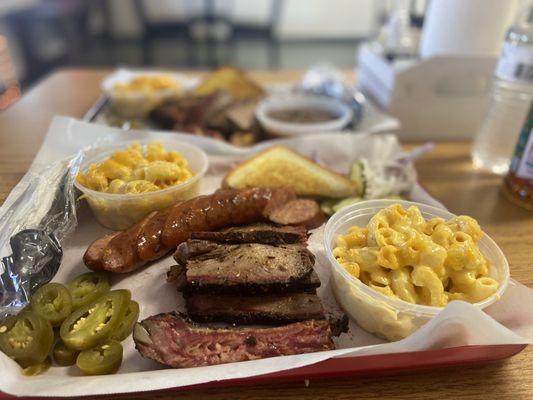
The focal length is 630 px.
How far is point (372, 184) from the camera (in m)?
0.515
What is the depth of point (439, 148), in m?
0.625
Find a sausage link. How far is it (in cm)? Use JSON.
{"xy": [183, 226], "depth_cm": 43.4}
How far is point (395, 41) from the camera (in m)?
0.652
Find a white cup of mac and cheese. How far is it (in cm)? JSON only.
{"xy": [384, 298], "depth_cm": 36.2}
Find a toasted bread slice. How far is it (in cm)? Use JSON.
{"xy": [290, 175], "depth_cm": 51.8}
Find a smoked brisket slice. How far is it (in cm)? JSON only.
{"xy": [225, 341], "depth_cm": 36.2}
